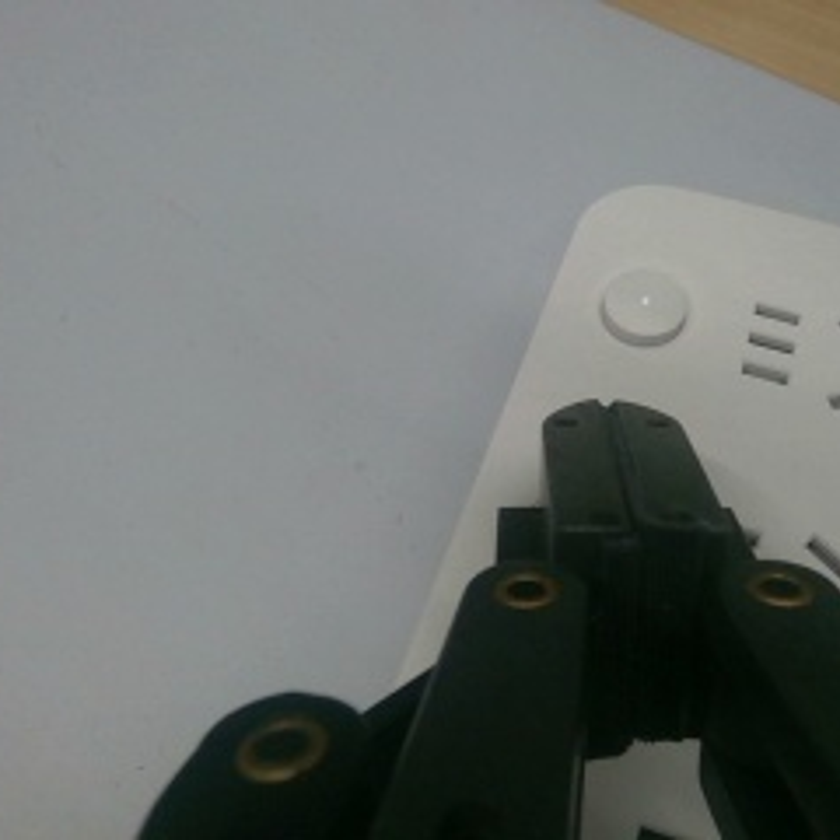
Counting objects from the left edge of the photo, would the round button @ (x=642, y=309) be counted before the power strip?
yes
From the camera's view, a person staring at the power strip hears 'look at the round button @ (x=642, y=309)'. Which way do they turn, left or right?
left
